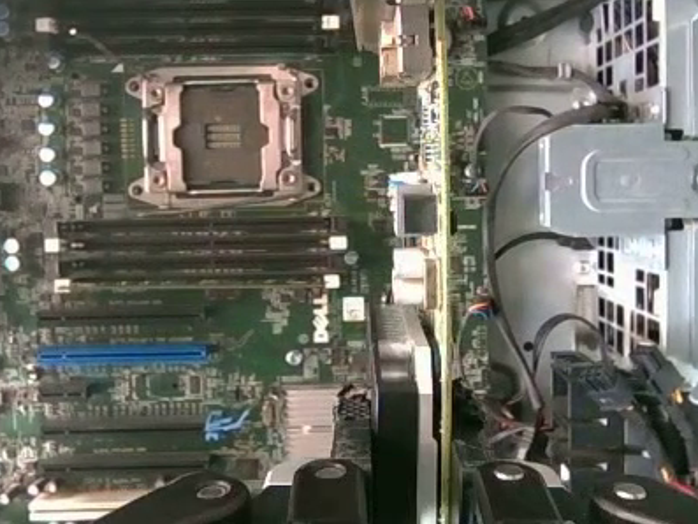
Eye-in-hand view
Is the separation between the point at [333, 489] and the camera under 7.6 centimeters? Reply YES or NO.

NO.

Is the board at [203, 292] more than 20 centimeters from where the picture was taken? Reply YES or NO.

YES.

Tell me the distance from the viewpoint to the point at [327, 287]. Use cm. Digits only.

37.3

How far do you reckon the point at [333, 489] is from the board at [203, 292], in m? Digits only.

0.286

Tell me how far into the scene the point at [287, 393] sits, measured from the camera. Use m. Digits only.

0.383

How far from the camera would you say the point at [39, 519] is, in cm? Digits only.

38.2

